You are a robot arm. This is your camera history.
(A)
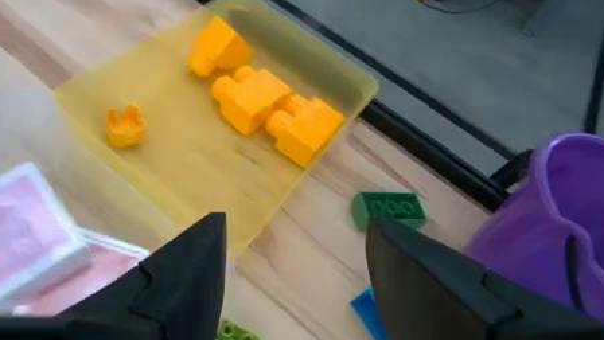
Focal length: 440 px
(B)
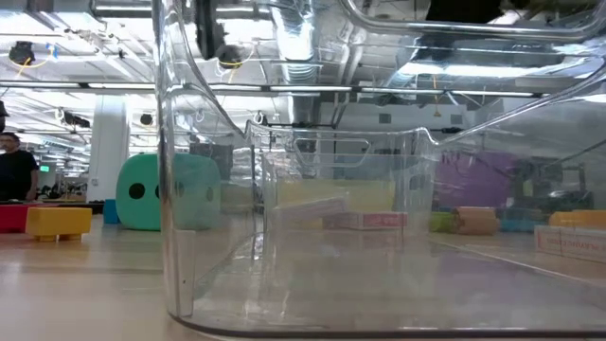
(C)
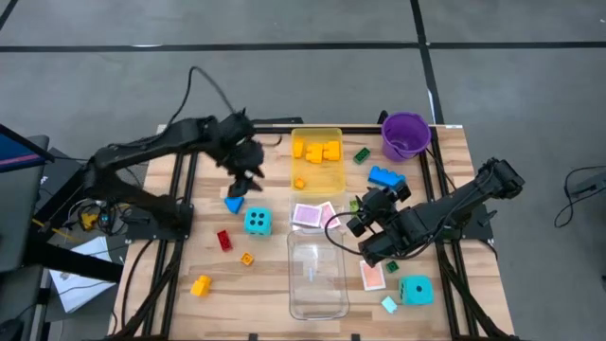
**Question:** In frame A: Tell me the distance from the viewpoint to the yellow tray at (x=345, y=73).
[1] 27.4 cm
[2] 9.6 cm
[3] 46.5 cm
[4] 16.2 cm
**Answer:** 3

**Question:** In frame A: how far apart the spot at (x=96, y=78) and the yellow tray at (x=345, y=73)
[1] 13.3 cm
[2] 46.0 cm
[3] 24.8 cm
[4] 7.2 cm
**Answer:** 3

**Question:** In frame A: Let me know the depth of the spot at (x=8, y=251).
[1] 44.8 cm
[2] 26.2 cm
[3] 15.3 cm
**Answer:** 2

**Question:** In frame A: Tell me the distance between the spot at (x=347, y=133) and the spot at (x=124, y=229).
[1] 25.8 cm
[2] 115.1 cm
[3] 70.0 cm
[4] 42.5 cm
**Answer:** 1

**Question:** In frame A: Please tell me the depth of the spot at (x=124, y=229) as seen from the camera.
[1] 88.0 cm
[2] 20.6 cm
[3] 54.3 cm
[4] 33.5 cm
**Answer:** 4

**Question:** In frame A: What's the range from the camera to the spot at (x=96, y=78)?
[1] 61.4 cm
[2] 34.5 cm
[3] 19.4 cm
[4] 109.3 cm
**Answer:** 2

